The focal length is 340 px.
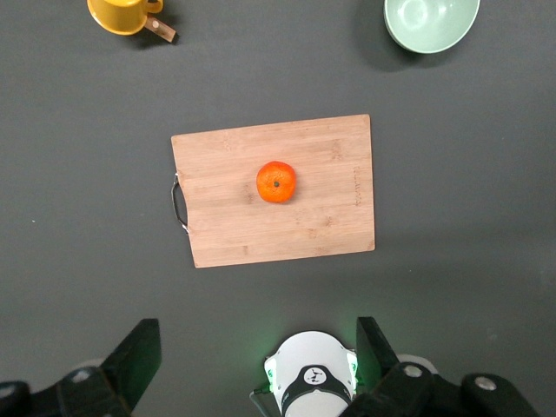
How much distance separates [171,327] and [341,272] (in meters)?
0.349

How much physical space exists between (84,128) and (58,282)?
0.979 ft

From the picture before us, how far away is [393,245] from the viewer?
618 mm

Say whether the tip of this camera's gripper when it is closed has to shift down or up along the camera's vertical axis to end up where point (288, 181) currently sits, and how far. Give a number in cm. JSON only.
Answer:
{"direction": "up", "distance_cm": 11.0}

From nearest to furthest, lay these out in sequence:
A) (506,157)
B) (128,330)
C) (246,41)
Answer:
1. (246,41)
2. (506,157)
3. (128,330)

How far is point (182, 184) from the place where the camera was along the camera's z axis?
1.890 ft

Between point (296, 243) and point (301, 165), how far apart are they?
14.0 cm

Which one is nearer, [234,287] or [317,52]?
[317,52]

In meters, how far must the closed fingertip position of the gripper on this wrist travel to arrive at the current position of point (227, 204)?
0.436

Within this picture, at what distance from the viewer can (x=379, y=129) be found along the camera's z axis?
0.567 meters

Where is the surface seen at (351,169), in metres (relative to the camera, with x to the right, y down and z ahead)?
(0.120, -0.072, 0.571)

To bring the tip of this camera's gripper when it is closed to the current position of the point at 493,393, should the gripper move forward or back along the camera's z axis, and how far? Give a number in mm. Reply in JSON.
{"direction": "back", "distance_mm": 72}

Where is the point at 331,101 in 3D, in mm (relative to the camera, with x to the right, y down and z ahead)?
(84, -183, 555)

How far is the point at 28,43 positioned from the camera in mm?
531

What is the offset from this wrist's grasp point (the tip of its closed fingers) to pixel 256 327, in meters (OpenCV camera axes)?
(-0.036, 0.164, 0.494)

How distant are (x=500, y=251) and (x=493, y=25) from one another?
0.387 meters

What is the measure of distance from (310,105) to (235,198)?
7.89 inches

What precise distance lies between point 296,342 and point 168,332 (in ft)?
0.831

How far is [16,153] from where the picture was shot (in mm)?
573

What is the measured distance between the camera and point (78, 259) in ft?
2.041

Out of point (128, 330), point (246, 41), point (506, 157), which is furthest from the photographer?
point (128, 330)

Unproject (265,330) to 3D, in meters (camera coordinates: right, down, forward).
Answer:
(-0.030, 0.232, 0.660)

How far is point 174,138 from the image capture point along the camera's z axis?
1.828 ft

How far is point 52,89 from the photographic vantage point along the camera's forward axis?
1.798ft

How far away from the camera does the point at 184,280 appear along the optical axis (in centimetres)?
63.3

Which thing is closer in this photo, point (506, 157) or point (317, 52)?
point (317, 52)

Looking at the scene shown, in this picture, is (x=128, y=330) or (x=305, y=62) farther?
(x=128, y=330)
